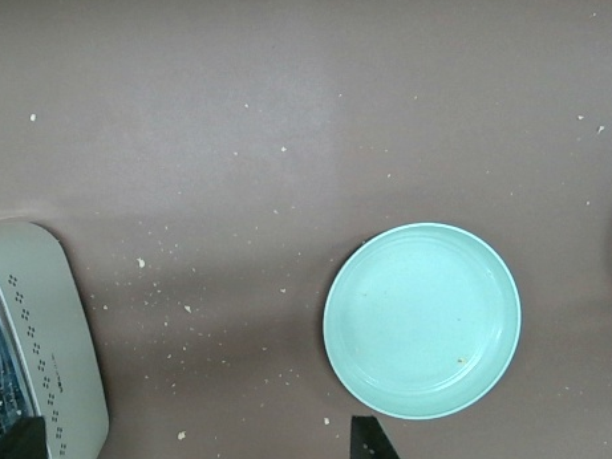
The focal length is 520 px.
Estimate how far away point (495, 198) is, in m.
0.52
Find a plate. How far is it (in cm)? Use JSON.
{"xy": [421, 319], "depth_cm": 52.6}
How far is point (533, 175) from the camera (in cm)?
52.3
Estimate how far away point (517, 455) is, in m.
0.55
